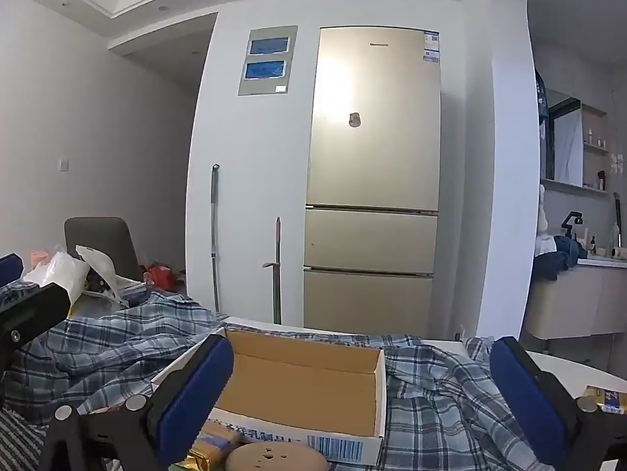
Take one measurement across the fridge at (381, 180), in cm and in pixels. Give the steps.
Real size ≈ 51.2 cm
Edge pixels: (308, 177), (438, 183)
Apparent size = √((438 − 308)² + (183 − 177)²) = 130 px
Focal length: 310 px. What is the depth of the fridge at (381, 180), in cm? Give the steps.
Depth = focal length × real size / apparent size = 310 × 51.2 / 130 = 122.1 cm
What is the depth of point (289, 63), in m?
1.595
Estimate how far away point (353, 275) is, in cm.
121.1
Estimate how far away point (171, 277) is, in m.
2.709
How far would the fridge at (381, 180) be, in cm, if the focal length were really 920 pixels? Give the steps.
Depth = focal length × real size / apparent size = 920 × 51.2 / 130 = 362.3 cm
